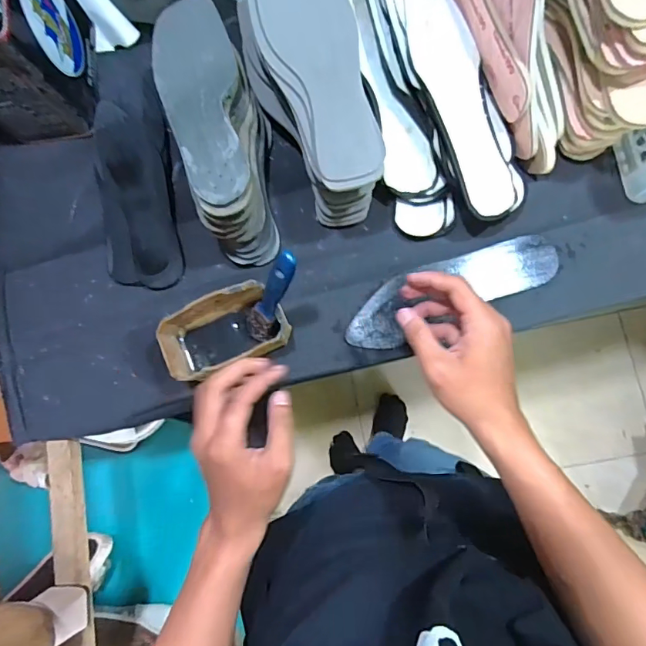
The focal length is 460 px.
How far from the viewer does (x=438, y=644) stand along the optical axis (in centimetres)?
25.9

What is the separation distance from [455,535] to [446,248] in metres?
0.30

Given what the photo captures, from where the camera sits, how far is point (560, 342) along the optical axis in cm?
135.8

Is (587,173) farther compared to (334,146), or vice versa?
(587,173)

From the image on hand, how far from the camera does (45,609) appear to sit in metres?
0.47

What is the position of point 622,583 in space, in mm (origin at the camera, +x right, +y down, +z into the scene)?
(207, 181, 322)

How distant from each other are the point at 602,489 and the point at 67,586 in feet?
4.28

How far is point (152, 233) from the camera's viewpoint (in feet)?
1.78

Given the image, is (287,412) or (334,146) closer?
(287,412)

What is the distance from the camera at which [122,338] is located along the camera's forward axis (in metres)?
0.54

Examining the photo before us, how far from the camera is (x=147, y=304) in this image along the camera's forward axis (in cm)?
53.6

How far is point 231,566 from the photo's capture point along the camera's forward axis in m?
0.38

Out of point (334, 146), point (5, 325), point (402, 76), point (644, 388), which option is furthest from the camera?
point (644, 388)

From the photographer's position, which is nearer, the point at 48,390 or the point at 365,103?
the point at 365,103

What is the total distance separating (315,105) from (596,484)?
1302 mm

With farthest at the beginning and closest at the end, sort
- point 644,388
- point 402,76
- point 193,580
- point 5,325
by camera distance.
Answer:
point 644,388 > point 5,325 > point 402,76 > point 193,580

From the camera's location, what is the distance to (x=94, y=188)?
57.3 centimetres

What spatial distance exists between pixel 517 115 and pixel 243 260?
12.73 inches

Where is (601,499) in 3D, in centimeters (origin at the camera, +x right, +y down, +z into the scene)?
(76.3, 48.4, 127.2)

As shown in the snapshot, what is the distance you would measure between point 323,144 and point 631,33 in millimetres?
269

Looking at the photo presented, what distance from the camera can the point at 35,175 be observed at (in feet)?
1.84

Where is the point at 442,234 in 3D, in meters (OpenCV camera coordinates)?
(0.137, -0.101, 0.527)

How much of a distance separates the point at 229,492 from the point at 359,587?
0.12 metres
